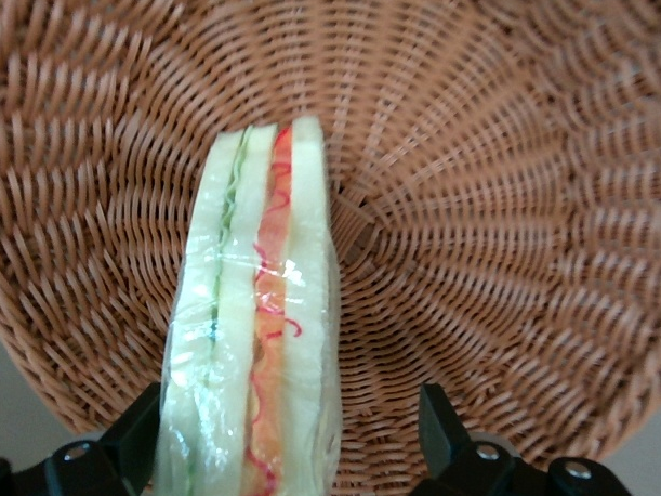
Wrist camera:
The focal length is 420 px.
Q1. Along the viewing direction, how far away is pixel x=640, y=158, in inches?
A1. 6.4 in

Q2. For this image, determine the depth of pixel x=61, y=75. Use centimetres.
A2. 16.6 cm

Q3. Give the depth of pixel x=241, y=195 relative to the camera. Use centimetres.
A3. 14.7 cm

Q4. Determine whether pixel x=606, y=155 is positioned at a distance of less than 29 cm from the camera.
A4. yep

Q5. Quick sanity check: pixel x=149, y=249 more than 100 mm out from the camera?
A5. yep

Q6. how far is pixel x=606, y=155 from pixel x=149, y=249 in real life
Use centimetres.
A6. 21.1 cm

